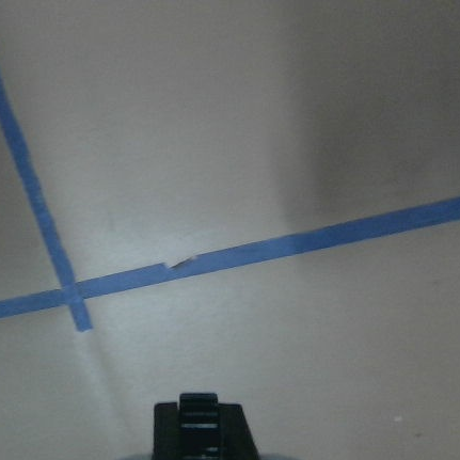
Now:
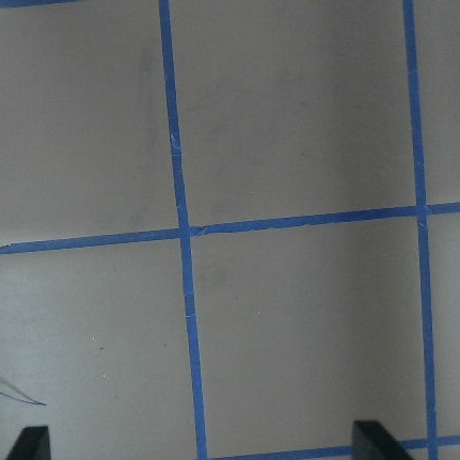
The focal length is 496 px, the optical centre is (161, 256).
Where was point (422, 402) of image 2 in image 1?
out of view
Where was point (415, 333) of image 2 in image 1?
out of view
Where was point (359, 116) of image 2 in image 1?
out of view
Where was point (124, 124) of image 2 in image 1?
out of view
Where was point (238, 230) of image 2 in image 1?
out of view
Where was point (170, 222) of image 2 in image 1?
out of view
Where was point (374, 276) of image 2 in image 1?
out of view
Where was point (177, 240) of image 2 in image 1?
out of view
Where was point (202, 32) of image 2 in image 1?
out of view
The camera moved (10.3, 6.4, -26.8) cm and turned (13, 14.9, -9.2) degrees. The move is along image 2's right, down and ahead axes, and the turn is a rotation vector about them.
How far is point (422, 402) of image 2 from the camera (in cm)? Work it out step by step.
Same point in image 1: out of view, so can't triangulate
Depth by eye ~ 51.2 cm
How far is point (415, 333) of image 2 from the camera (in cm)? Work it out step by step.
Same point in image 1: out of view, so can't triangulate
Depth by eye ~ 50.7 cm
